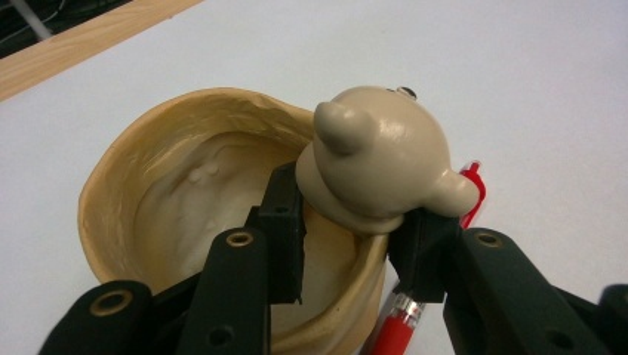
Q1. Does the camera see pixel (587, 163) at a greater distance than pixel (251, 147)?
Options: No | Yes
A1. Yes

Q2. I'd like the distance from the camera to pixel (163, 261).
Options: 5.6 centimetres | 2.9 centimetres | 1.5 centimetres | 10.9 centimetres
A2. 10.9 centimetres

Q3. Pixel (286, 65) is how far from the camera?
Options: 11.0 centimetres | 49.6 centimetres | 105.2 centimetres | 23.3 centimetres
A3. 23.3 centimetres

